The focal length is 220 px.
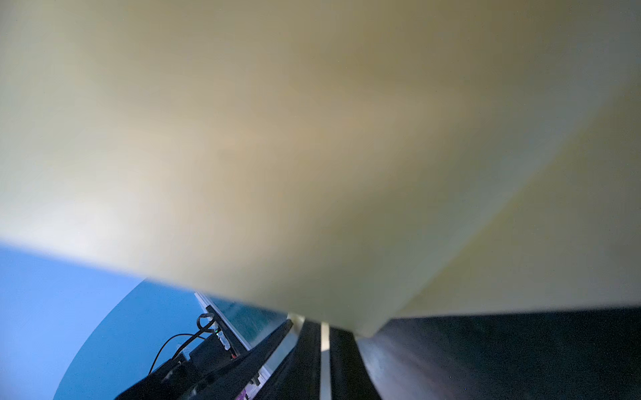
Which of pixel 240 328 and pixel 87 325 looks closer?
pixel 240 328

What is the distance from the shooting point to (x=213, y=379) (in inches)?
3.23

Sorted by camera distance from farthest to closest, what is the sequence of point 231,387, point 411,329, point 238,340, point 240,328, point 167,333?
point 167,333
point 238,340
point 240,328
point 231,387
point 411,329

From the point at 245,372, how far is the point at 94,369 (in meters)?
0.74

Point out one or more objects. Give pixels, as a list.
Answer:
- paper [312, 138]

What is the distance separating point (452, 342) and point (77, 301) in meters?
0.78

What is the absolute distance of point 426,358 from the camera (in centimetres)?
7.1

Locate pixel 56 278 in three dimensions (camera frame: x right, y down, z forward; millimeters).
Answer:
(-582, 192, 493)

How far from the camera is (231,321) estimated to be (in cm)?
9.3

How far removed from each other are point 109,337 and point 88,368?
0.07 meters

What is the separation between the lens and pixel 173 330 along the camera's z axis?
2.133 feet

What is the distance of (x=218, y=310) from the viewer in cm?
41.8

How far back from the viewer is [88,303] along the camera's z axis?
0.53 meters

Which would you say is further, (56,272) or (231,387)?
(56,272)

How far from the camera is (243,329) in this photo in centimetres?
26.0

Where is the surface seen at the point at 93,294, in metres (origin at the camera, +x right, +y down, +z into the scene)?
(-0.542, 0.243, 0.534)

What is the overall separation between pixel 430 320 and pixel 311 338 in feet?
0.12

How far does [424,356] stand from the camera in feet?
0.23
